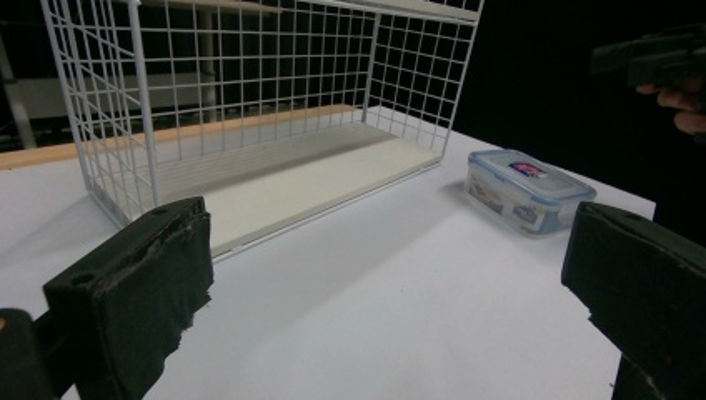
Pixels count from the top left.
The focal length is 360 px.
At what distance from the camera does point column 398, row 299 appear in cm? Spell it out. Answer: twenty-seven centimetres
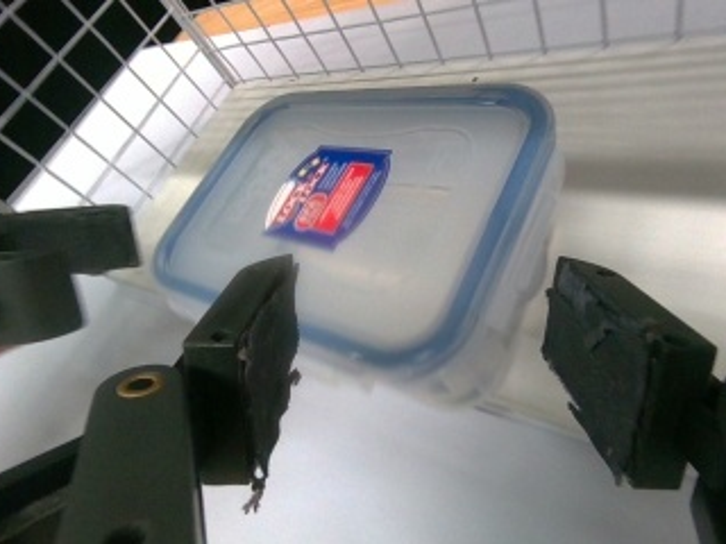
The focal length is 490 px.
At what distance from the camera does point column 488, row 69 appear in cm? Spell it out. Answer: twenty-three centimetres
